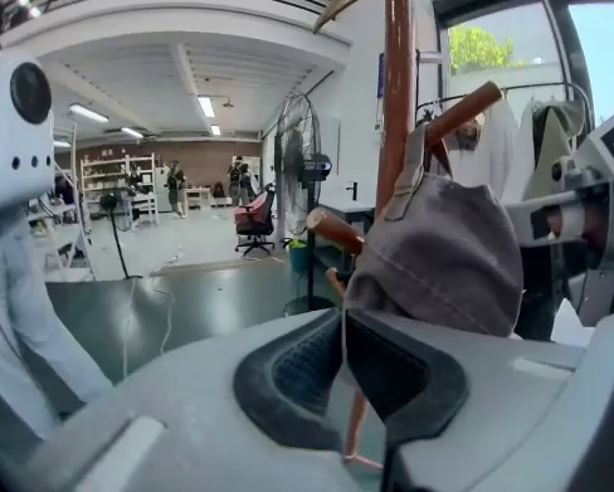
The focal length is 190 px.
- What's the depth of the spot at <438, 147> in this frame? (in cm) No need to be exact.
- 12cm
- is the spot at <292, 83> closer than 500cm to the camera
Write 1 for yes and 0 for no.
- 1
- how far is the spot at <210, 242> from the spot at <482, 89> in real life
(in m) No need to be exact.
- 3.95m
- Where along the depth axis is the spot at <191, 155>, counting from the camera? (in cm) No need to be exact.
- 461cm
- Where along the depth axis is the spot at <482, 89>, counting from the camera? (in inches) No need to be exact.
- 3in
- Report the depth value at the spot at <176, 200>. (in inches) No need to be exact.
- 193in
